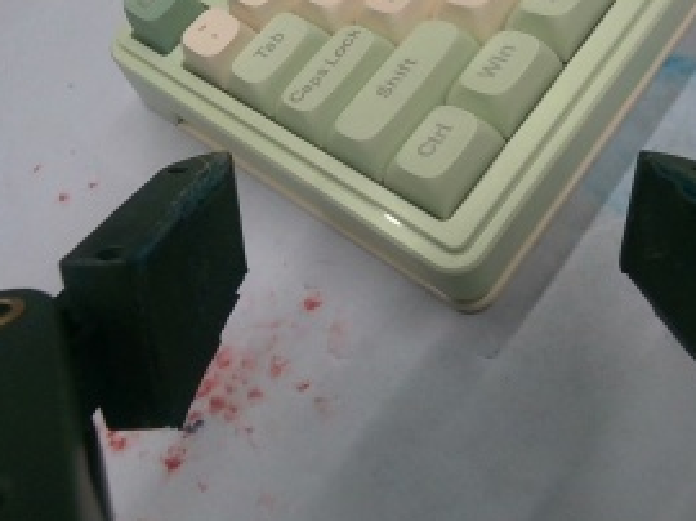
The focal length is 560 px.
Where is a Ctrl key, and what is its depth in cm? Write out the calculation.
Position in the image: (439, 163)
Endpoints: (413, 199), (475, 117)
Size in pixels = √((475 − 413)² + (199 − 117)²) = 103 px
Real size ≈ 2.2 cm
Distance from the camera = focal length × real size ÷ size in pixels = 560 × 2.2 ÷ 103 = 12.0 cm
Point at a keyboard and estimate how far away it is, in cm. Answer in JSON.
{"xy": [411, 58], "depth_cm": 13.1}
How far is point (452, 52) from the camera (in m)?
0.13
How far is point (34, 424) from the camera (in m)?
0.06
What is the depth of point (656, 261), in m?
0.10
